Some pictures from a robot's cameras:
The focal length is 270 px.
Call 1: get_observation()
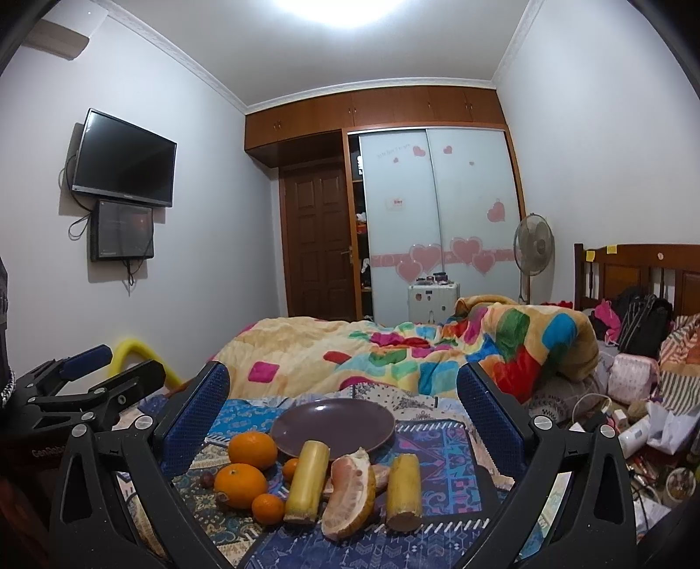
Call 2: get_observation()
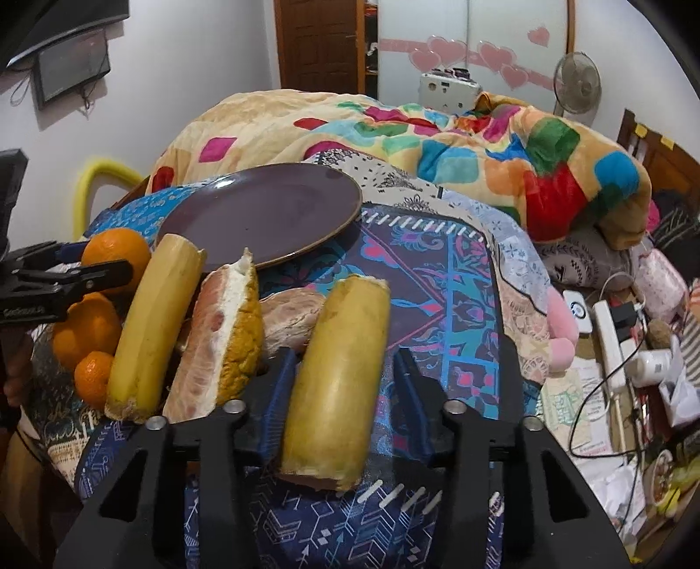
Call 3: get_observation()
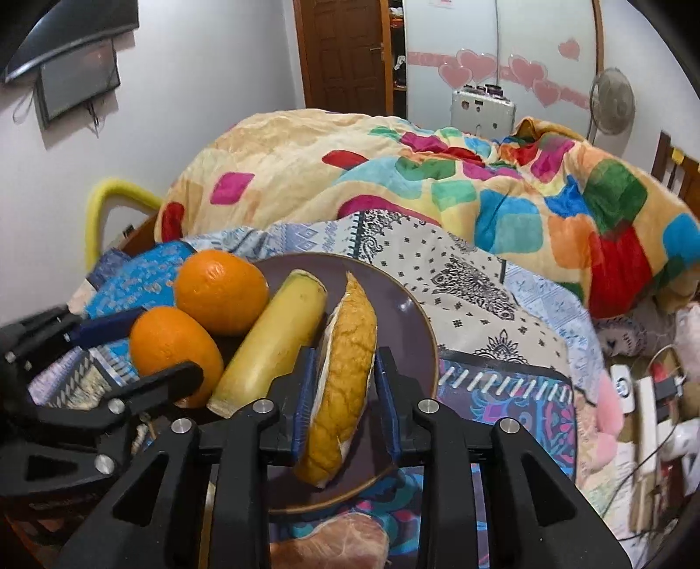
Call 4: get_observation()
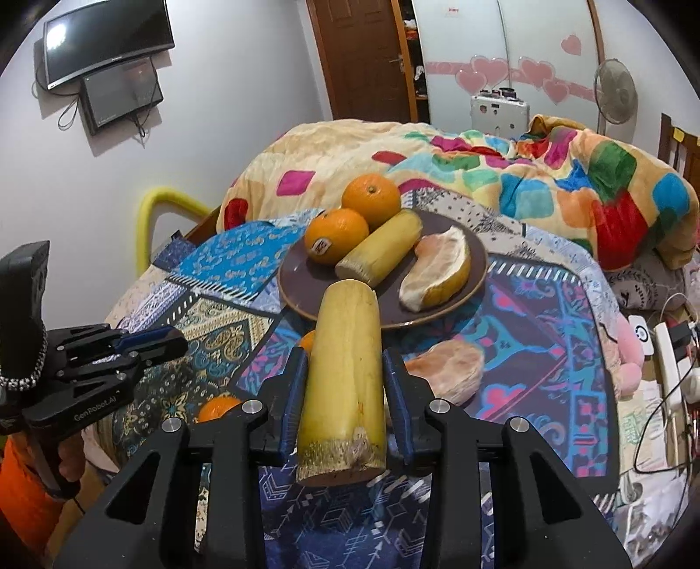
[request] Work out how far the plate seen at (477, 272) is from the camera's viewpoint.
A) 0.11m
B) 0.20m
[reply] B)
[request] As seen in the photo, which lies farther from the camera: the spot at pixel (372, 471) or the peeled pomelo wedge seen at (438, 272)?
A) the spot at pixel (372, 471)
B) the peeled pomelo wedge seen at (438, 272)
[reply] B)
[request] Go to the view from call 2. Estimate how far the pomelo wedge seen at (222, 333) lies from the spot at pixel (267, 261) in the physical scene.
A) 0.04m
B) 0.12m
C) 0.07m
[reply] C)
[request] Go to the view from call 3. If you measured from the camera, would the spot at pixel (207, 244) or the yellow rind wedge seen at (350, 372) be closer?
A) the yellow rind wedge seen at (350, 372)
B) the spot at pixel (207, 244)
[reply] A)
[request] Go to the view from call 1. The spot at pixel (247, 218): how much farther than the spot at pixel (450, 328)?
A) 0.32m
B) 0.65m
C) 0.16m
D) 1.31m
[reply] D)
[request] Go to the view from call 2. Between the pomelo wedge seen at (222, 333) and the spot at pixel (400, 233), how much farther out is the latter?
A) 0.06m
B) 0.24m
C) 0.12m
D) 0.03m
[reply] C)
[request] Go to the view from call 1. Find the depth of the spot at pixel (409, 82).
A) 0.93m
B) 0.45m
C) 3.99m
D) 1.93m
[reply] D)
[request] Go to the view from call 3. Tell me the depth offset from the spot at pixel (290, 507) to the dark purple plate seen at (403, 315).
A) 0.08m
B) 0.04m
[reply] A)
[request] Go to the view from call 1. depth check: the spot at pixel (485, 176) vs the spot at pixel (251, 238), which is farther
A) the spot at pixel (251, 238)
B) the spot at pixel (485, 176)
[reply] A)
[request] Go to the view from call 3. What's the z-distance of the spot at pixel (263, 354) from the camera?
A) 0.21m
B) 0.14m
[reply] B)
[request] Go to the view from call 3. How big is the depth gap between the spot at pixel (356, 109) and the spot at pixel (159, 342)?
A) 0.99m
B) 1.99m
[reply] B)
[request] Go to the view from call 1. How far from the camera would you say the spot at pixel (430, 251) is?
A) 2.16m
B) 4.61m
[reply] A)
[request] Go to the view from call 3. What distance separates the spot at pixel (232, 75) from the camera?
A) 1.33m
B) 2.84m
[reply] A)
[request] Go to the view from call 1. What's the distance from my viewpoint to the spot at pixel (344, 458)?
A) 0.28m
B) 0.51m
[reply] A)
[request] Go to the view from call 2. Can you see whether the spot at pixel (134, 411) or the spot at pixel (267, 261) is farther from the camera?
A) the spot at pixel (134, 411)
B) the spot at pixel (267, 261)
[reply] B)
